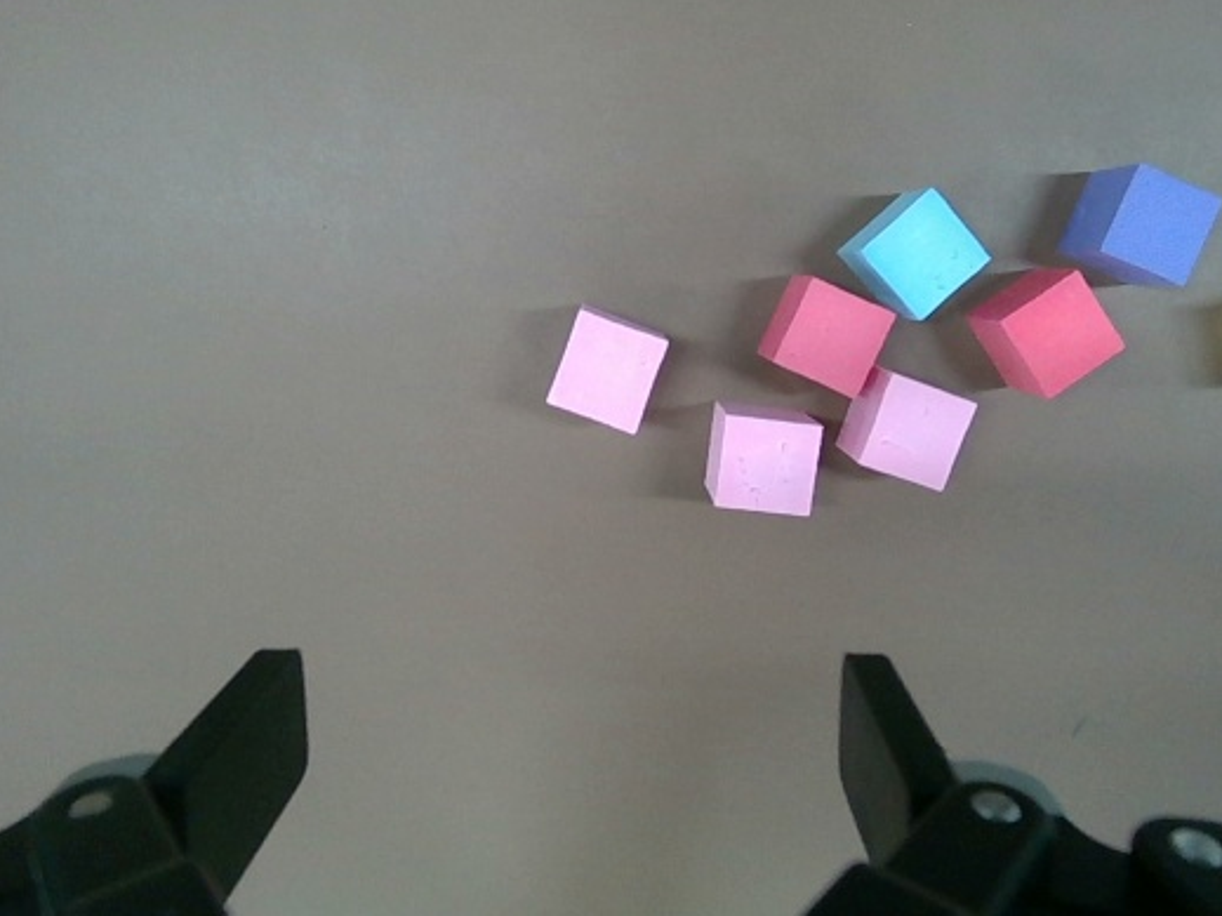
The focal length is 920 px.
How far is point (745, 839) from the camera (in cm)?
67.6
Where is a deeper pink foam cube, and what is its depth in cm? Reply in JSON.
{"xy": [827, 333], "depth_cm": 57.7}
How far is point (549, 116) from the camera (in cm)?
61.4
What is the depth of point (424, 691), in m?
0.656
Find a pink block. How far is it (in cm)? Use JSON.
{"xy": [608, 368], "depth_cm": 57.3}
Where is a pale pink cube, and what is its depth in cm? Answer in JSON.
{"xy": [907, 427], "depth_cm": 58.5}
